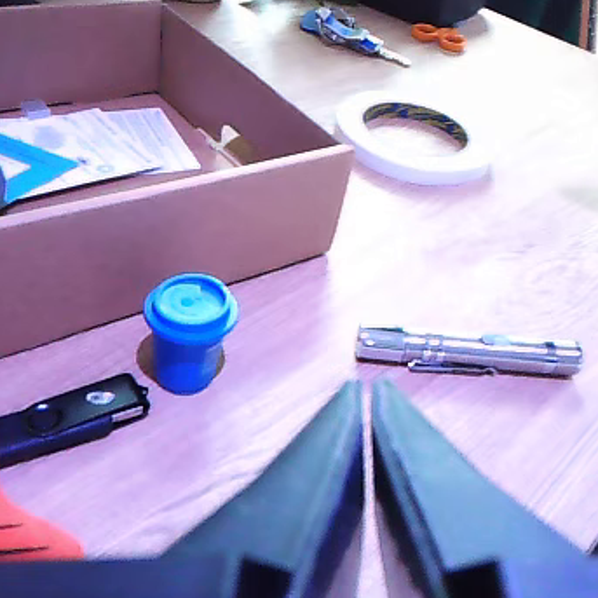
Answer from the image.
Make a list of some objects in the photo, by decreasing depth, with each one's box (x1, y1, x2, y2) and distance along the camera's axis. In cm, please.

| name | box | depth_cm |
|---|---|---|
| orange scissors | [411, 23, 465, 54] | 74.5 |
| blue keychain | [300, 7, 411, 68] | 69.2 |
| white tape roll | [336, 91, 490, 185] | 53.9 |
| silver metal flashlight | [356, 326, 582, 377] | 37.2 |
| blue plastic container | [143, 274, 239, 394] | 31.4 |

